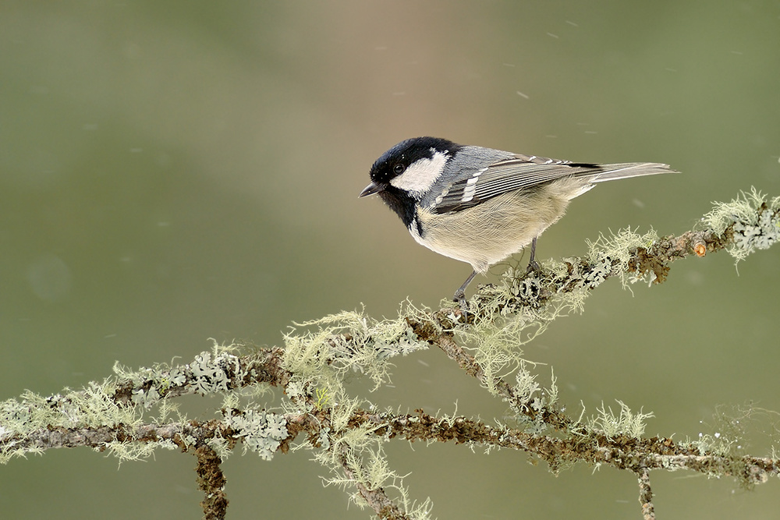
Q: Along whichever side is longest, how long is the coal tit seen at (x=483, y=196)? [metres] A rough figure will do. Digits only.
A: 0.11
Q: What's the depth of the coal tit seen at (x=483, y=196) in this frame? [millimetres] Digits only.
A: 304
